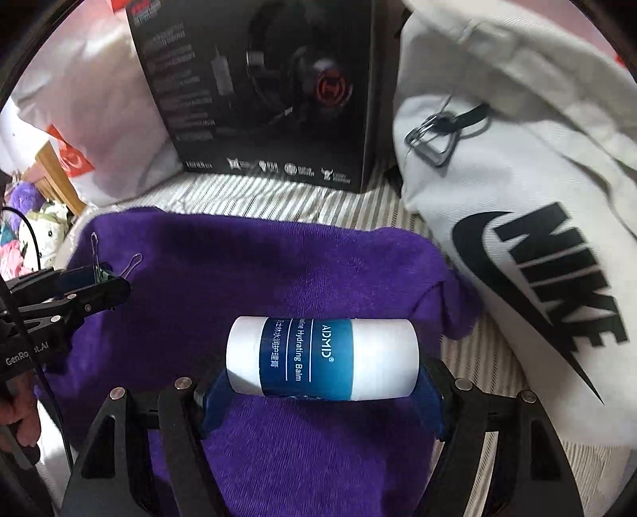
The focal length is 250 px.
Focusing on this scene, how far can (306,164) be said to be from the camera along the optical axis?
7.70 inches

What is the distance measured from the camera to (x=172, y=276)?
165 mm

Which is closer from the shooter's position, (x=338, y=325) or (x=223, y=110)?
(x=338, y=325)

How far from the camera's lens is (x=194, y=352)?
0.137 m

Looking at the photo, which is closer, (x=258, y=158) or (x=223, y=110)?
(x=223, y=110)

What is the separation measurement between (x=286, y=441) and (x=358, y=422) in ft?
0.136

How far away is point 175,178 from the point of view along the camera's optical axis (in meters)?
0.241

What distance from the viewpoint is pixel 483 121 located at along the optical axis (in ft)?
0.327

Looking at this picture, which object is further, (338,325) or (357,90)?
(357,90)

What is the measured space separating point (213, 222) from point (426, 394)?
0.156m

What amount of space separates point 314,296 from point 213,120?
177 mm

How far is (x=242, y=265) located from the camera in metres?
0.160

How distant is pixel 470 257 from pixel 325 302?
0.306 feet

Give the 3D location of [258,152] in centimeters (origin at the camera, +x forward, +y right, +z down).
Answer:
(19.5, -5.8, -10.6)

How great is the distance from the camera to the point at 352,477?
0.098m

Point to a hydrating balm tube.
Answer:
(322, 358)

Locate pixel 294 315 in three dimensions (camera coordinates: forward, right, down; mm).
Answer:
(148, -18, 27)

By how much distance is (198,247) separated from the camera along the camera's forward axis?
6.41 inches
